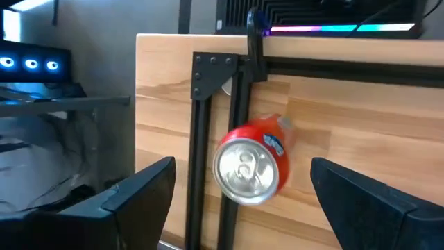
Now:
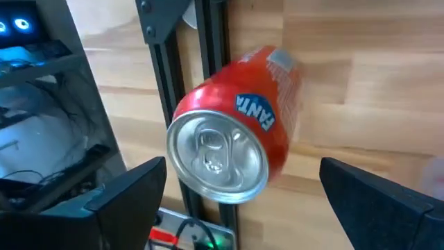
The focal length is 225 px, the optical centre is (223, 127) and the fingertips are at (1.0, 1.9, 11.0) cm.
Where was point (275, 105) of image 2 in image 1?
[283, 144]
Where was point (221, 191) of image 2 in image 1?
[243, 196]
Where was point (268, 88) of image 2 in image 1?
[279, 134]
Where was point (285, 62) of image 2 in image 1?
[288, 124]
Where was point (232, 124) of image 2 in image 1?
[260, 149]
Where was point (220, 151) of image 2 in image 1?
[249, 166]
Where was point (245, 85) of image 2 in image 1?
[268, 129]
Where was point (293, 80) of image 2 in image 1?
[292, 137]
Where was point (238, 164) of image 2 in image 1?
[260, 174]
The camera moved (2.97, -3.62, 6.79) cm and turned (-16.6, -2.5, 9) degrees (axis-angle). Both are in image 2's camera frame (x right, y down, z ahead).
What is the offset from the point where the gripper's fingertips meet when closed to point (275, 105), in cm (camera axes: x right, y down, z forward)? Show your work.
In image 1: (283, 144)
Lens distortion: small
Without the rotation = (283, 144) rotated by (16.6, 2.5, -9) degrees = (292, 67)
Disparity in y = 67 - 105 = -38 px
Pixels from centre = 67 - 127 = -60 px
Depth = (focal length · move down - pixels from centre · move ahead) / disparity = (225 · (-3.62) - (-60) · 6.79) / (-38) = (-814.5 - (-407.4)) / (-38) = -407.1 / (-38) = 10.7 cm
Right of the camera = (x - centre x) · depth / focal length = (275 - 223) · 10.7 / 225 = 2.5 cm
Down from the camera = (y - centre y) · depth / focal length = (105 - 127) · 10.7 / 225 = -1.0 cm
From the fingertips = (right, down, depth) - fingertips = (2.5, -1.0, 10.7) - (1.0, 1.9, 11.0) = (1.5, -2.9, -0.3) cm
Would the fingertips close on that exact spot? no
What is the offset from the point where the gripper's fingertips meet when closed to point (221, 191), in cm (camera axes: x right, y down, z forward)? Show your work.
In image 1: (243, 196)
Lens distortion: small
Without the rotation = (243, 196) rotated by (16.6, 2.5, -9) degrees = (257, 125)
Disparity in y = 125 - 191 = -66 px
Pixels from centre = 125 - 127 = -2 px
Depth = (focal length · move down - pixels from centre · move ahead) / disparity = (225 · (-3.62) - (-2) · 6.79) / (-66) = (-814.5 - (-13.58)) / (-66) = -800.92 / (-66) = 12.1 cm
Right of the camera = (x - centre x) · depth / focal length = (221 - 223) · 12.1 / 225 = -0.1 cm
Down from the camera = (y - centre y) · depth / focal length = (191 - 127) · 12.1 / 225 = 3.4 cm
From the fingertips = (right, down, depth) - fingertips = (-0.1, 3.4, 12.1) - (1.0, 1.9, 11.0) = (-1.1, 1.5, 1.1) cm
Would the fingertips close on that exact spot? no
